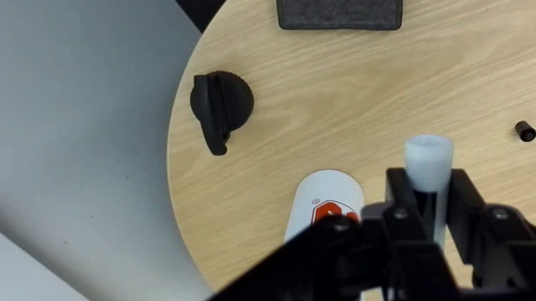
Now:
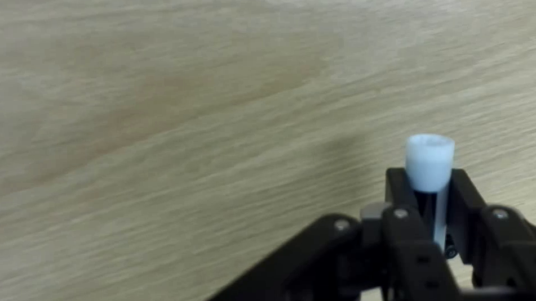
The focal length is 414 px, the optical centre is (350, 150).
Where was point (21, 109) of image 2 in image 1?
[346, 90]
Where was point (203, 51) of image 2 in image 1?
[409, 59]
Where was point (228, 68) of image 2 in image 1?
[419, 64]
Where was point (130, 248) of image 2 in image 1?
[381, 143]
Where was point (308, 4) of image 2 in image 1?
[450, 33]
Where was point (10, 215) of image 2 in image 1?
[340, 131]
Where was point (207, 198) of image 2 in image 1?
[411, 120]
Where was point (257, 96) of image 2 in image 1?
[431, 74]
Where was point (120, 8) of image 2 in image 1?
[380, 48]
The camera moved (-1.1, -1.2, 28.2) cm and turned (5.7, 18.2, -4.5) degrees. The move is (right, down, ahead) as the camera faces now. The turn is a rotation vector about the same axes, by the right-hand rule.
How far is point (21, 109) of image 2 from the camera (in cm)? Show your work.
Match in image 1: (346, 90)
Lens distortion: small
Corrected for the turn = (346, 90) rotated by (-5.7, -18.2, 4.5) degrees = (214, 124)
Disparity in x = 214 - 21 = 193 px
Pixels from centre = 214 - 350 = -136 px
Depth = (focal length * move right - pixels from centre * move ahead) / disparity = (414 * (-1.1) - (-136) * 28.2) / 193 = (-455.4 - (-3835.2)) / 193 = 3379.8 / 193 = 17.5 cm
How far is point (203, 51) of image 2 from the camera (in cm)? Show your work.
Match in image 1: (409, 59)
Lens distortion: small
Corrected for the turn = (409, 59) rotated by (-5.7, -18.2, 4.5) degrees = (282, 101)
Disparity in x = 282 - 203 = 79 px
Pixels from centre = 282 - 350 = -68 px
Depth = (focal length * move right - pixels from centre * move ahead) / disparity = (414 * (-1.1) - (-68) * 28.2) / 79 = (-455.4 - (-1917.6)) / 79 = 1462.2 / 79 = 18.5 cm
